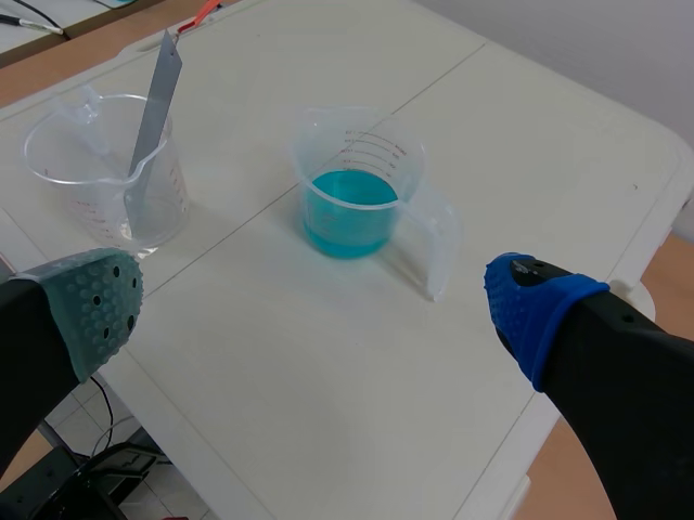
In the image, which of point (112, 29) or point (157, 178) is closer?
point (157, 178)

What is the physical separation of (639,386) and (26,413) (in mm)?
109

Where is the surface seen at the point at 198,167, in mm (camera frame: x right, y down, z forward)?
(-145, -84, 397)

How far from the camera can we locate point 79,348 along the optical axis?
9.0 cm

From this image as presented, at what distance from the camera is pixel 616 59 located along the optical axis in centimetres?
52.8

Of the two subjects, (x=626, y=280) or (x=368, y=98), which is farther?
(x=368, y=98)

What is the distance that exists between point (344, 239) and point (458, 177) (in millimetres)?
159

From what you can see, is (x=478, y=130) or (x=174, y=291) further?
(x=478, y=130)

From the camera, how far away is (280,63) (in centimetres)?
48.5

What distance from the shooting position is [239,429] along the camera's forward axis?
28.5 centimetres

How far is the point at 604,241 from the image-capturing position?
0.397 m

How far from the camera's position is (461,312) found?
34.5 centimetres

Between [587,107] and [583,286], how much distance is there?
505 millimetres

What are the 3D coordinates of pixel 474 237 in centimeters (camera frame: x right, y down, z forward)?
(10.9, -1.8, 38.4)

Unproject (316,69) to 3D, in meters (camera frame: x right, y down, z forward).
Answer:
(-0.043, -0.215, 0.485)

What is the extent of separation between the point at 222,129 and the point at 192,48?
136 millimetres

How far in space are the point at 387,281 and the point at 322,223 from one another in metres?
0.079

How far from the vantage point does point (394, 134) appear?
330 mm

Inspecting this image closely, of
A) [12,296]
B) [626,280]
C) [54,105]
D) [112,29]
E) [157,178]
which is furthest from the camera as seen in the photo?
[112,29]

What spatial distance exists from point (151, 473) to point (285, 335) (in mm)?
419

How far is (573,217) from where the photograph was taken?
408mm

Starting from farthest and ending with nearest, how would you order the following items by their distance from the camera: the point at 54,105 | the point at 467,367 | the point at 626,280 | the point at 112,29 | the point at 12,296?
the point at 112,29
the point at 54,105
the point at 626,280
the point at 467,367
the point at 12,296

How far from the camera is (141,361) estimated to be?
0.990ft
